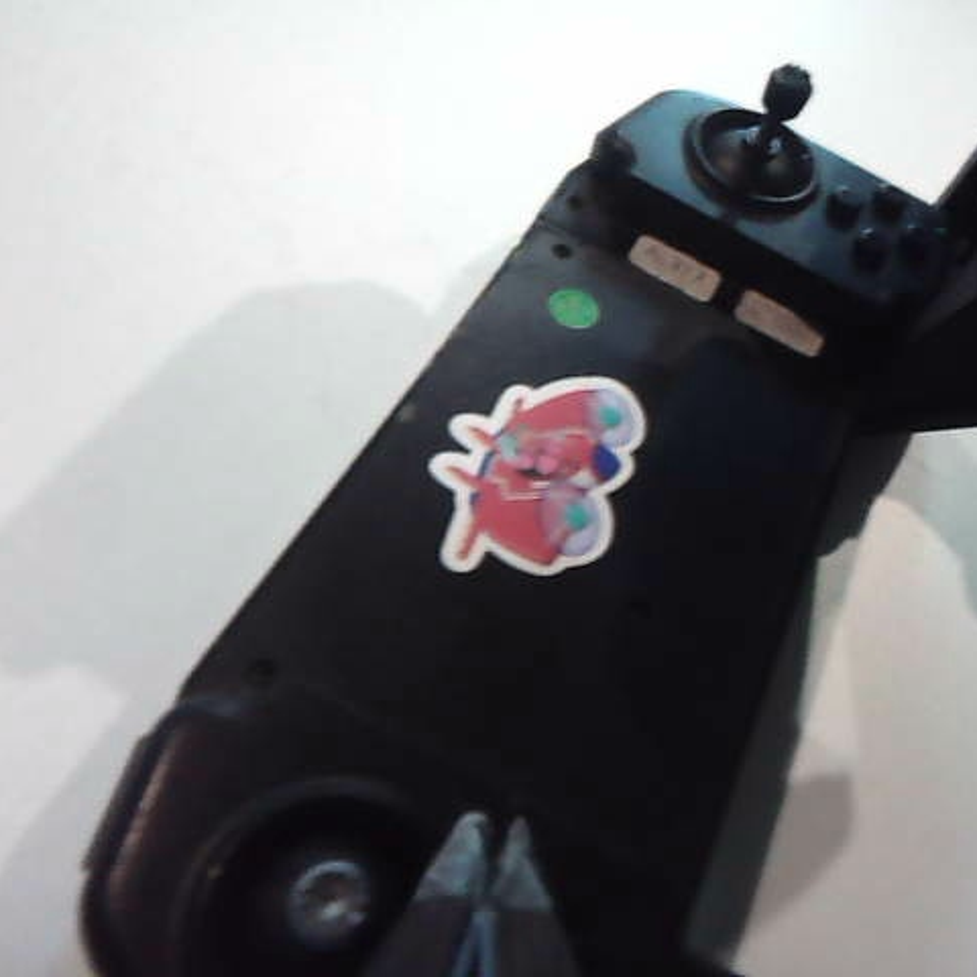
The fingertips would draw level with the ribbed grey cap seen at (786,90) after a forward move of 5.4 in.
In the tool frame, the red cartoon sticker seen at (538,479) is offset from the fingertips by 0.0 in to the right, 0.1 in up and 3.0 in forward.
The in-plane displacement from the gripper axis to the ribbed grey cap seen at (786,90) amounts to 1.9 in to the right and 2.3 in up.
